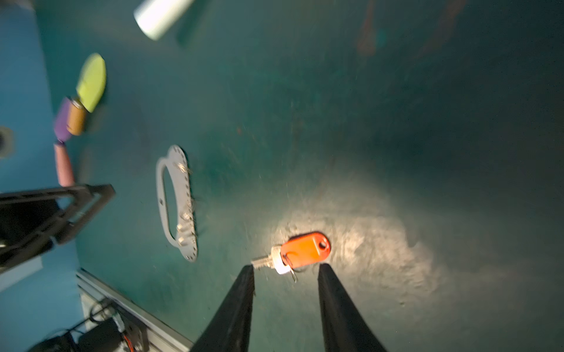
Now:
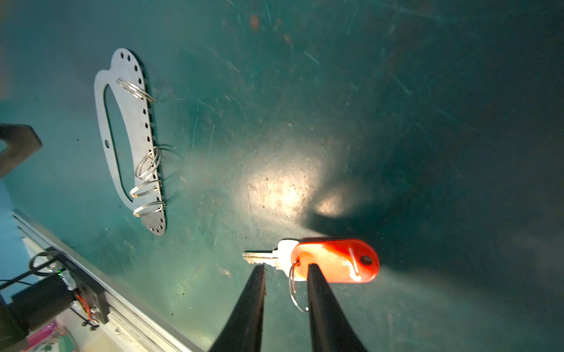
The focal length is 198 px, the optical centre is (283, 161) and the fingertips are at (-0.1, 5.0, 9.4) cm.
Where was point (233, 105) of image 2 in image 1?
[232, 170]
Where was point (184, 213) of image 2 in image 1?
[208, 241]
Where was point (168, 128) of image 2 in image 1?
[199, 186]
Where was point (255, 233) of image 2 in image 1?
[252, 245]
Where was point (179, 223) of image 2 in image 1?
[205, 249]
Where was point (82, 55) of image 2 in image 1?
[151, 149]
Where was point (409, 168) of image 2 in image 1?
[312, 189]
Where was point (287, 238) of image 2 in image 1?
[275, 244]
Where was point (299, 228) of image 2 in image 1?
[279, 236]
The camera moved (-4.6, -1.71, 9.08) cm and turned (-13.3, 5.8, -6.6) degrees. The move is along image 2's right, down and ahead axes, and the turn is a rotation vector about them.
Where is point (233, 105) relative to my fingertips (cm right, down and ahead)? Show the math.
In image 1: (232, 170)
Lens distortion: small, but non-square pixels can throw off triangulation
Depth: about 11.6 cm
Right of the camera: about -3.0 cm
Down from the camera: about -3.0 cm
Offset = (right, down, depth) - fingertips = (-3.0, -3.0, 11.6) - (-0.1, 5.0, 9.4) = (-2.9, -8.0, 2.2) cm
Would closing now pinch that exact spot? no
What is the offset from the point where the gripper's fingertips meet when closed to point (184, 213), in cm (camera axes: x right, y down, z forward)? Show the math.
In image 1: (208, 241)
Lens distortion: small, but non-square pixels can throw off triangulation
Depth: about 16.4 cm
Right of the camera: about -8.3 cm
Down from the camera: about 4.1 cm
Offset = (right, down, depth) - fingertips = (-8.3, 4.1, 16.4) - (-0.1, 5.0, 9.4) = (-8.2, -0.9, 7.0) cm
Would closing now pinch that exact spot? no
